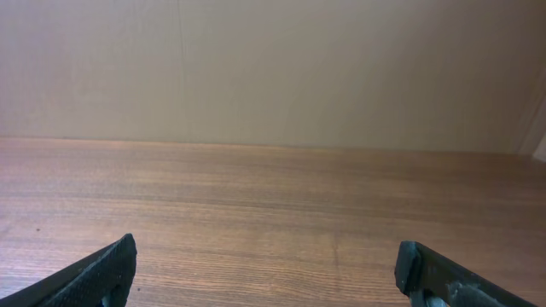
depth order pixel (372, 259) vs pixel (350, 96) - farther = pixel (350, 96)
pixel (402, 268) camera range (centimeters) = 10
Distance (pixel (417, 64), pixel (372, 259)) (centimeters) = 40
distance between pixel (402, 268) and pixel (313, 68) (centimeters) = 51
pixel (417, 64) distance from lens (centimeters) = 54
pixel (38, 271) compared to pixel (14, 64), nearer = pixel (38, 271)
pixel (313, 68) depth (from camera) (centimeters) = 56
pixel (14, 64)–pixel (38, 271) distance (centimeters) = 52
